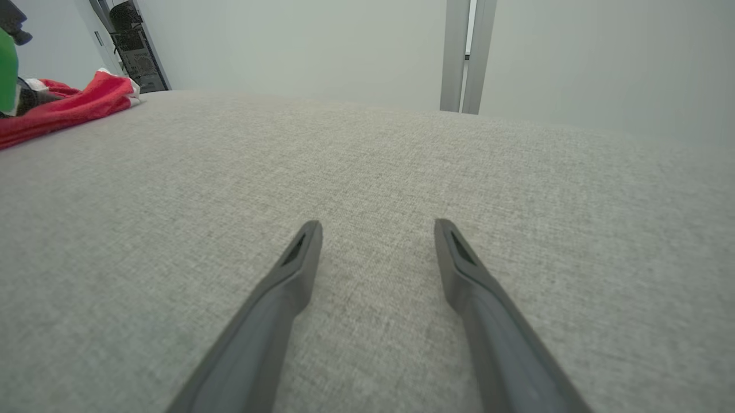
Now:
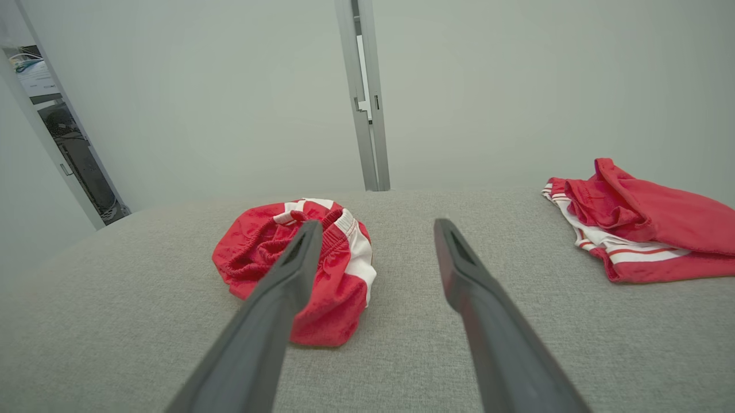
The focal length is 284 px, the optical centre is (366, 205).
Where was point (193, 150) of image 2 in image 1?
[232, 25]
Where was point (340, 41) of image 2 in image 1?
out of view
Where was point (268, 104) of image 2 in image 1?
out of view
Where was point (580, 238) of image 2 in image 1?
out of view
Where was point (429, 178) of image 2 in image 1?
[543, 113]
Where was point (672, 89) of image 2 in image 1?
out of view
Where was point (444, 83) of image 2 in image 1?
out of view
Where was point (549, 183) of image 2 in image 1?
out of view
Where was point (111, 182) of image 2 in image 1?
[155, 59]
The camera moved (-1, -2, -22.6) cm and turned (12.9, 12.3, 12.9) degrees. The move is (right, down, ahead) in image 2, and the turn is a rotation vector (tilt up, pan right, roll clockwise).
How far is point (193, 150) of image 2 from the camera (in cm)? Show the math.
Match in image 1: (232, 25)
Lens distortion: small
With the camera's turn undone = (232, 25) rotated by (-12.9, -12.3, -12.9) degrees = (134, 127)
Parallax in x = 134 - 193 = -59 px
Pixels from centre = 134 - 366 = -232 px
Depth = (focal length × move right - pixels from centre × move ahead) / parallax = (284 × (-1) - (-232) × (-22.6)) / (-59) = (-284 - 5243.2) / (-59) = -5527.2 / (-59) = 93.7 cm
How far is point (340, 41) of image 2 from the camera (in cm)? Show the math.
Match in image 1: out of view, so can't triangulate
Estimated depth ≈ 68.3 cm
